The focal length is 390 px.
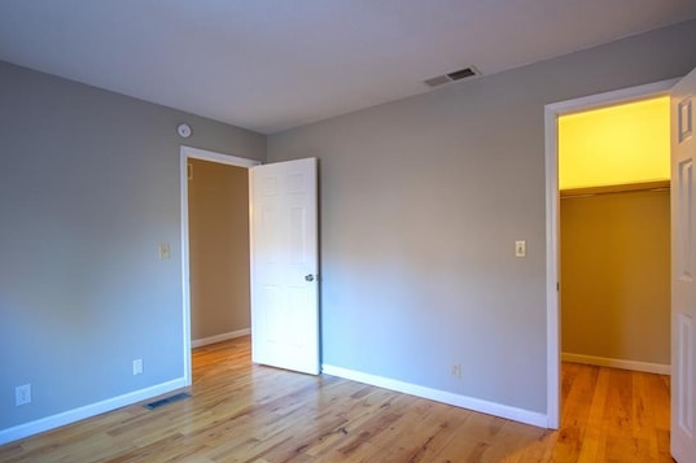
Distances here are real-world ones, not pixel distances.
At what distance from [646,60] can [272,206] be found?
3.22 metres

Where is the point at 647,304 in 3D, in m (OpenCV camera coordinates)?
(2.86, 0.70, 3.68)

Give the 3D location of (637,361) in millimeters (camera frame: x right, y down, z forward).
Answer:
(2789, 1254, 3694)

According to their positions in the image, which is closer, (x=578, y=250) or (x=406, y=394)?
(x=406, y=394)

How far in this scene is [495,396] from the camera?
112 inches

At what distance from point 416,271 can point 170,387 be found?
2.42 m

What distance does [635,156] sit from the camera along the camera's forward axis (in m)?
3.61

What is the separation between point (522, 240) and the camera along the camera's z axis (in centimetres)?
276

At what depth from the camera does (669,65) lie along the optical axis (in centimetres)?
231

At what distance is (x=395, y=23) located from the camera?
2256 millimetres

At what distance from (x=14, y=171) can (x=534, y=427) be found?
13.0 ft

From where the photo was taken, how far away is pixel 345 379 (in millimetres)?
3675

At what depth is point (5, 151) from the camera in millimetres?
2633

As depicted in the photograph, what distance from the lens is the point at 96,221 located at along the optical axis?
305 cm

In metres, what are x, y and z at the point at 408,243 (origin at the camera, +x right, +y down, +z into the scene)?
(0.52, 0.10, 3.35)

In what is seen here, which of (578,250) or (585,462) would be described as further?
(578,250)

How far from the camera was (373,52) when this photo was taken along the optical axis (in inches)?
102

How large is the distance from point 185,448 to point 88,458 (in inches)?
22.1

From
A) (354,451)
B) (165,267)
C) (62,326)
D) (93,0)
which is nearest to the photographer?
(93,0)

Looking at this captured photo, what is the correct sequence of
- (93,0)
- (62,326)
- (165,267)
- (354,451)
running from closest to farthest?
(93,0) < (354,451) < (62,326) < (165,267)

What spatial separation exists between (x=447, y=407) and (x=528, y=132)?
214 centimetres

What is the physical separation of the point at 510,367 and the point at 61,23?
11.6 ft

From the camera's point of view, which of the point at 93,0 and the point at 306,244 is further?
the point at 306,244
